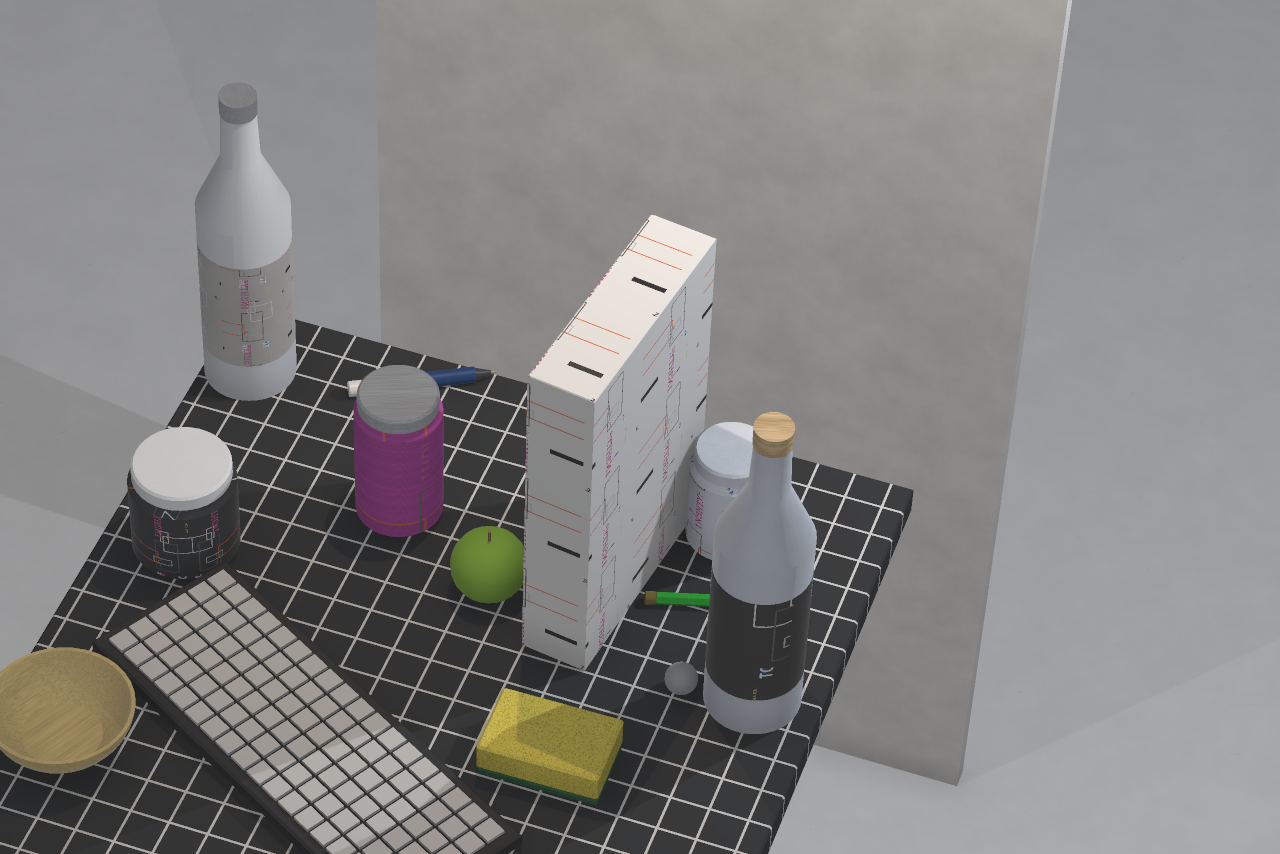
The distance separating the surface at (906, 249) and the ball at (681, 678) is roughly 0.6 m.
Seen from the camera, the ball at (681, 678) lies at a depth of 3.2 m.
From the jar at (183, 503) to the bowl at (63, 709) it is 0.2 m.
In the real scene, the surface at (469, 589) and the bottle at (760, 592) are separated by 0.3 m, point to point.
